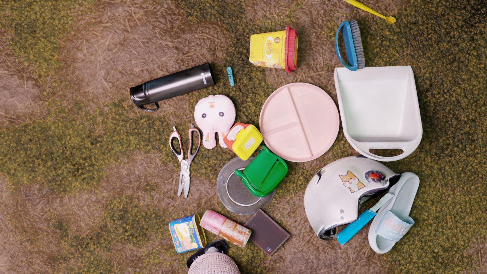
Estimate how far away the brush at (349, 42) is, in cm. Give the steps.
Opposite edges: (344, 20), (353, 71)
Physical size parallel to the image plane ≈ 14.4 cm
Size in pixels = sqrt((353 - 344)^2 + (71 - 20)^2) = 52 px
Focal length ≈ 350 px
Distance from the camera = focal length * physical size / size in pixels = 350 * 14.4 / 52 = 96.9 cm
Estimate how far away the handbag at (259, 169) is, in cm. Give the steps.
Opposite edges: (248, 190), (280, 157)
Physical size parallel to the image plane ≈ 13.1 cm
Size in pixels = sqrt((280 - 248)^2 + (190 - 157)^2) = 46 px
Distance from the camera = focal length * physical size / size in pixels = 350 * 13.1 / 46 = 99.7 cm
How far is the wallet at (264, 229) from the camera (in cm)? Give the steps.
Opposite edges: (249, 219), (280, 246)
Physical size parallel to the image plane ≈ 12.4 cm
Size in pixels = sqrt((280 - 249)^2 + (246 - 219)^2) = 41 px
Distance from the camera = focal length * physical size / size in pixels = 350 * 12.4 / 41 = 105.9 cm
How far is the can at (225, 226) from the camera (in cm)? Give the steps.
Opposite edges: (202, 216), (248, 240)
Physical size parallel to the image plane ≈ 15.1 cm
Size in pixels = sqrt((248 - 202)^2 + (240 - 216)^2) = 52 px
Distance from the camera = focal length * physical size / size in pixels = 350 * 15.1 / 52 = 101.6 cm
